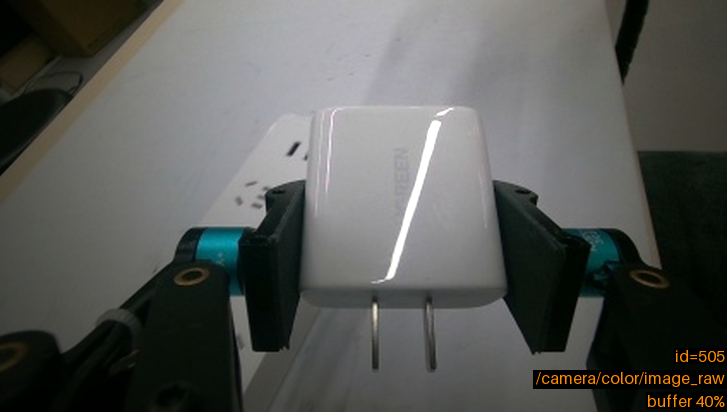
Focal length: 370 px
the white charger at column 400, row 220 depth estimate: 9 centimetres
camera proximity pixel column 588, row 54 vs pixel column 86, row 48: pixel column 588, row 54
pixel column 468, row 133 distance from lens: 11 centimetres
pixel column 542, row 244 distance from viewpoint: 8 centimetres
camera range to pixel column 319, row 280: 9 centimetres
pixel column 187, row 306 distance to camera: 6 centimetres
